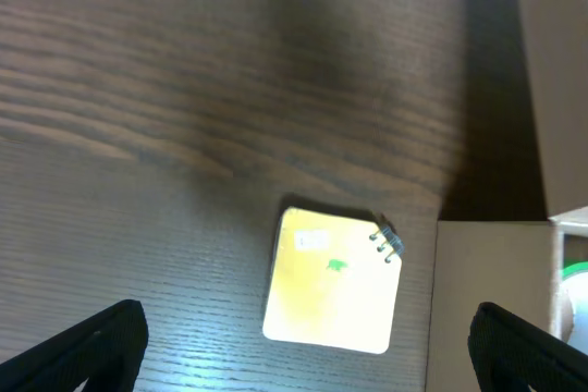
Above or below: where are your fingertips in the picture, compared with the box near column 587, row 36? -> Below.
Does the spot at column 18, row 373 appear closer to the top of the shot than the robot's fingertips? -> No.
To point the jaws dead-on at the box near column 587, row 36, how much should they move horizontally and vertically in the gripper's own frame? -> 120 mm right, 68 mm up.
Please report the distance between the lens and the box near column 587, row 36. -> 148 mm.
